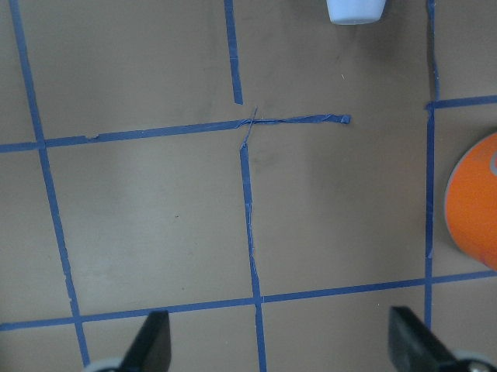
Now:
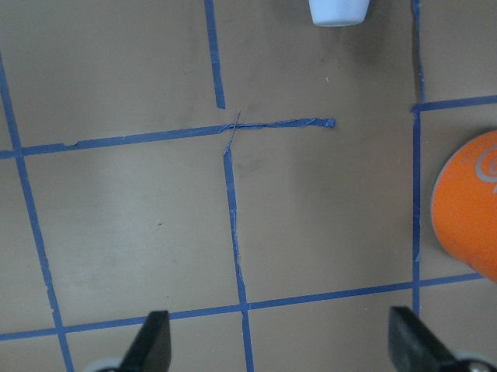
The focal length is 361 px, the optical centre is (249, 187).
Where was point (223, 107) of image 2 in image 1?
[240, 102]
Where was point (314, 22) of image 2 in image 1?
[332, 20]
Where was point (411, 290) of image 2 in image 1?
[423, 286]
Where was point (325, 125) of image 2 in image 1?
[341, 122]
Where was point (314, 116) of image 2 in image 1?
[330, 112]
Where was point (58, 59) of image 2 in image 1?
[82, 54]
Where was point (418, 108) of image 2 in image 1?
[432, 106]
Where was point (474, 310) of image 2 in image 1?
[486, 308]
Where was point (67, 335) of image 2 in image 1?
[83, 324]
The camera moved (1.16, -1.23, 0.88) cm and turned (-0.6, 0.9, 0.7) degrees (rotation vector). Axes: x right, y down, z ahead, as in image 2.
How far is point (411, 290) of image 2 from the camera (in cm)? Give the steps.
Match in image 1: (423, 286)
Lens distortion: small
With the camera's turn undone = (423, 286) rotated by (0.6, -0.9, -0.7) degrees = (417, 279)
Shift in y = 279 - 290 = -11 px
Pixels from centre = 279 - 187 = 92 px
Depth = (focal length * move down - pixels from centre * move ahead) / shift = (361 * (-1.23) - 92 * 0.88) / (-11) = (-444.03 - 80.96) / (-11) = -524.99 / (-11) = 47.7 cm
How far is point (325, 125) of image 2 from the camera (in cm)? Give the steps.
Match in image 1: (341, 122)
Lens distortion: small
With the camera's turn undone = (341, 122) rotated by (0.6, -0.9, -0.7) degrees = (334, 117)
Shift in x = 334 - 325 = 9 px, too small to triangulate
Depth ~ 43.3 cm
